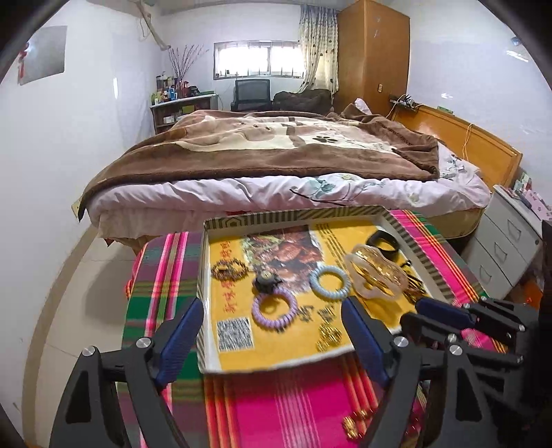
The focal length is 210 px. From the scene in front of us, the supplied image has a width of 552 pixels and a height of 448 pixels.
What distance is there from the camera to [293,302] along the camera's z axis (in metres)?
0.24

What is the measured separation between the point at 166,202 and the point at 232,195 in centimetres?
19.8

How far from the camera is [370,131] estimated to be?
137.8 cm

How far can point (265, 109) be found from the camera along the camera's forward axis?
219.7 cm

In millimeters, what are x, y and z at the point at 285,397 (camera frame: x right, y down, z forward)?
(12, 153, 167)

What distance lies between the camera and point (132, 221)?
0.56 metres

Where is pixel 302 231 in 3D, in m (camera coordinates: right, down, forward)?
(0.047, -0.016, 0.351)

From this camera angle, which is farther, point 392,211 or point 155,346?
point 392,211

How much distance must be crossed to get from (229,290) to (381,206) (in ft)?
1.01

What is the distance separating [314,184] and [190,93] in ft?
7.81

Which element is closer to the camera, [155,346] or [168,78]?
[155,346]

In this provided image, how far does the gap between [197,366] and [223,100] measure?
279.4 centimetres

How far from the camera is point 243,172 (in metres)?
0.63

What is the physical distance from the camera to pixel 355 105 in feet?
5.31

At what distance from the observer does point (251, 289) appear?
0.26 meters

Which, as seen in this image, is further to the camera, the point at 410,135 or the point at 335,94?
the point at 335,94

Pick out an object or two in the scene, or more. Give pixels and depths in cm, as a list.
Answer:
- tray (293, 216): 34.8 cm

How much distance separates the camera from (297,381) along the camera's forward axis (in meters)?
0.18
